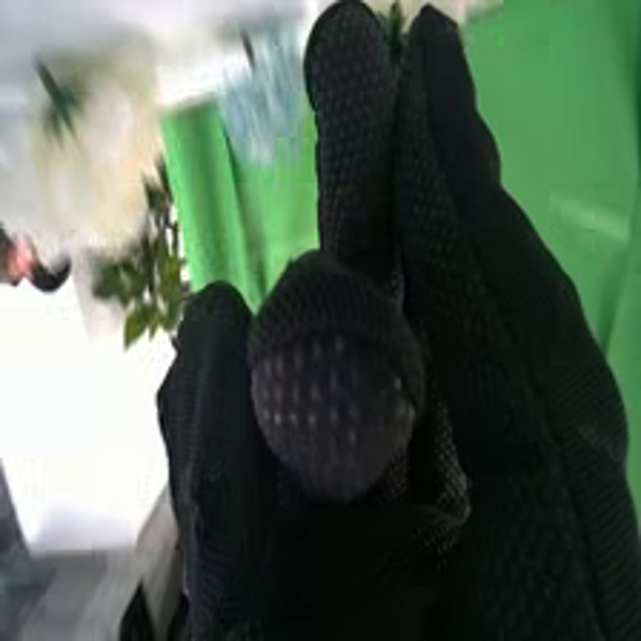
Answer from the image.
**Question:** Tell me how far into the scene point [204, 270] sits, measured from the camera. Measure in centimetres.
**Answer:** 126.4 cm

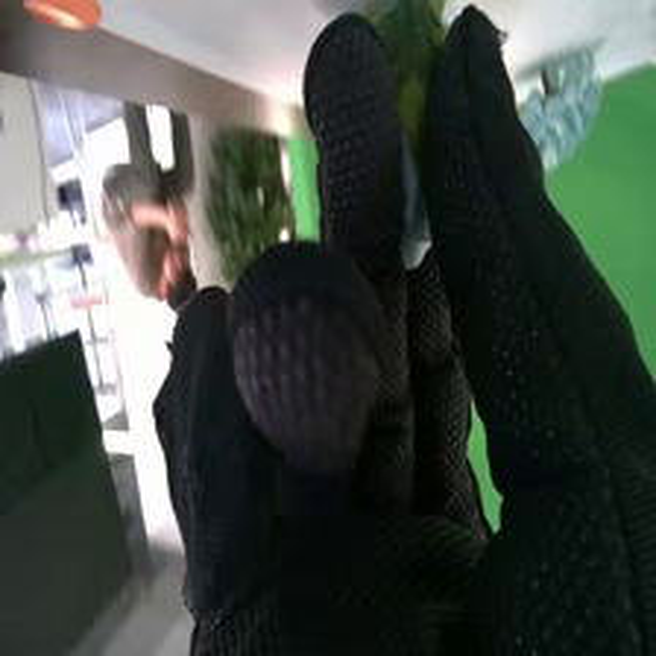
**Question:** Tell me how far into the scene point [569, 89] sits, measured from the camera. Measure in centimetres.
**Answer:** 18.2 cm

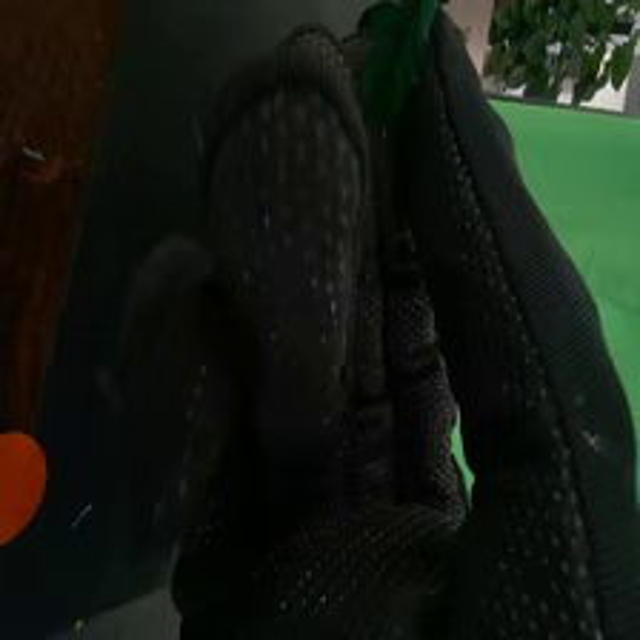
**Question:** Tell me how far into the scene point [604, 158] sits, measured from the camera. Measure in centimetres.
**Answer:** 111.2 cm

